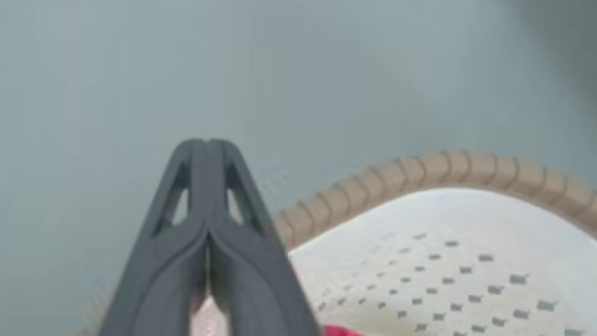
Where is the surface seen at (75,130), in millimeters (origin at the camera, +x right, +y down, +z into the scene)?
(-143, -23, 322)

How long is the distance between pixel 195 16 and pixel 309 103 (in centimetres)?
10.6

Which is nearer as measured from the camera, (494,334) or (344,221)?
(344,221)

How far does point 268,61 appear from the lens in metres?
0.368

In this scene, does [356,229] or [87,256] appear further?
[87,256]

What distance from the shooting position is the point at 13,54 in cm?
33.2

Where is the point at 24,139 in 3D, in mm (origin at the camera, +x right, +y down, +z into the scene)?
(-174, -17, 313)

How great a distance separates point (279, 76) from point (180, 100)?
72 millimetres

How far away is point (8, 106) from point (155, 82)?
0.098 m

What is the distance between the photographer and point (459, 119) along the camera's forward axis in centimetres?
37.9

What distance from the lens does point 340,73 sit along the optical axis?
37.6cm

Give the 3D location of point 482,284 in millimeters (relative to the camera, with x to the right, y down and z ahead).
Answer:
(73, 46, 227)

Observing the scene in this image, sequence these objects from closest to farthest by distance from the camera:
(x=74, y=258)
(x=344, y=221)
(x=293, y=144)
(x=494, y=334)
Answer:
(x=344, y=221)
(x=494, y=334)
(x=74, y=258)
(x=293, y=144)

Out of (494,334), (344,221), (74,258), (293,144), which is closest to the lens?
(344,221)

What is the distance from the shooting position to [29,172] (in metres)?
0.306

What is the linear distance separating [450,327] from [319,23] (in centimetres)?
22.8

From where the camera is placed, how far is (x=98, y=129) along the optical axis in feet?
1.065

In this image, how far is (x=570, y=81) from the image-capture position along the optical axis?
410 millimetres

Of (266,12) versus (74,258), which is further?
(266,12)

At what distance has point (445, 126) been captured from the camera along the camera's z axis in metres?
0.375

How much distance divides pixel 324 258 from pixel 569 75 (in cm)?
30.4

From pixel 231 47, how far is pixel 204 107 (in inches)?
2.10

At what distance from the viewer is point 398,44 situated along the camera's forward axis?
394 millimetres
